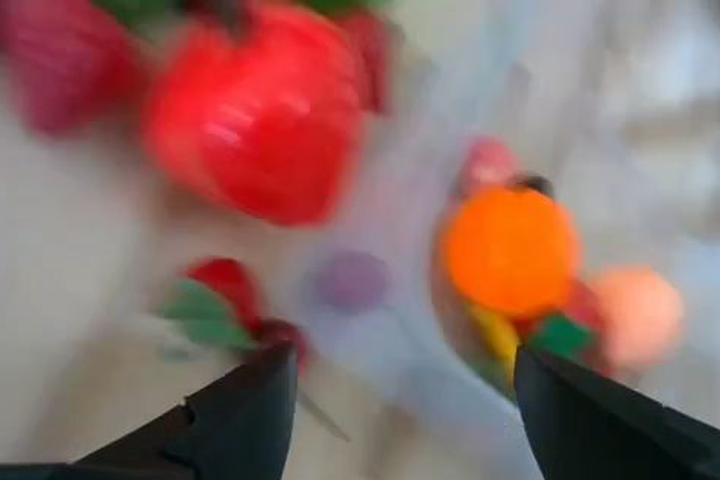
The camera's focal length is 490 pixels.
In a horizontally flipped copy of this photo, which side would the orange ball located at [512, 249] be on compared with the strawberry located at [63, 43], right or left?
A: left
B: right
A: left
Seen from the wrist camera, if the arm fetches the orange ball and brings it back to the gripper's starting point, is the trip back a move to the left?
A: yes
B: no
A: yes
To get the orange ball sharp after focusing on the strawberry located at [63, 43], would the focus have to move farther out?
A: yes
B: no
A: yes
Starting at the camera, which would the arm touch after the longer straight move, the orange ball or the strawberry located at [63, 43]?
A: the orange ball
B: the strawberry
A: the orange ball
Sliding a ruler held flat across the picture from its bottom edge upward, which of the orange ball or the strawberry located at [63, 43] does the ruler reach first?
A: the strawberry
B: the orange ball
B: the orange ball
Should a rope on the strawberry located at [63, 43] be pulled leftwards to centre it in the frame?
A: yes
B: no
B: no
